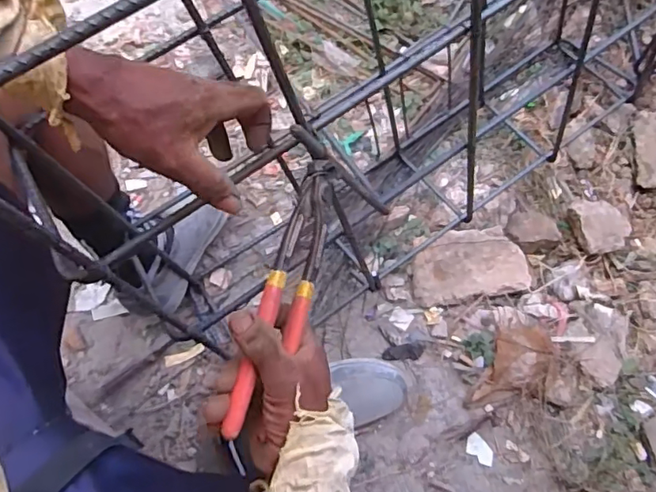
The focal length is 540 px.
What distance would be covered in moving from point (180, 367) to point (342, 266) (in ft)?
0.923

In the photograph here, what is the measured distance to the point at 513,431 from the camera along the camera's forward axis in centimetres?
77.8

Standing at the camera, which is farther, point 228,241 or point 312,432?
point 228,241

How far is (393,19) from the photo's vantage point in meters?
0.996

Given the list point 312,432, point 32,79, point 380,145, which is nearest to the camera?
point 32,79

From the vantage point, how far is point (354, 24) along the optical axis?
1.006 meters

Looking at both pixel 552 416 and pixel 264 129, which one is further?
pixel 552 416

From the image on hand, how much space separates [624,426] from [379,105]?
0.647 m

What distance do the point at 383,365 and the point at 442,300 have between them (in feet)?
0.483

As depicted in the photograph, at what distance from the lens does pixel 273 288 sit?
0.420 metres

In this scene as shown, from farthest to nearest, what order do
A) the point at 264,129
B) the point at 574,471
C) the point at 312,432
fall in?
the point at 574,471 > the point at 264,129 > the point at 312,432

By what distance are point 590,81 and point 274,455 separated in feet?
2.795

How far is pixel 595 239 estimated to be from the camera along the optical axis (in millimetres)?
822

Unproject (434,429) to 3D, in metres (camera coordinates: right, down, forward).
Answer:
(0.156, 0.265, 0.785)

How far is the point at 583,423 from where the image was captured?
2.540 ft

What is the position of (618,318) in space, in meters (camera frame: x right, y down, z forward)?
(0.448, 0.111, 0.811)

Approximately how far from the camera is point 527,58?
0.947m

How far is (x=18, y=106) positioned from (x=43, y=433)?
28.7 cm

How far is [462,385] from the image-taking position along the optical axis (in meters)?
0.805

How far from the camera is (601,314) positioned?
81.5 cm

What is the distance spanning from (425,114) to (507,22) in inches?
9.34

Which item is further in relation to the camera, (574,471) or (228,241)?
(228,241)

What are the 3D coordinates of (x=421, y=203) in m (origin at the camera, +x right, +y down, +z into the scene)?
(0.157, -0.071, 0.894)
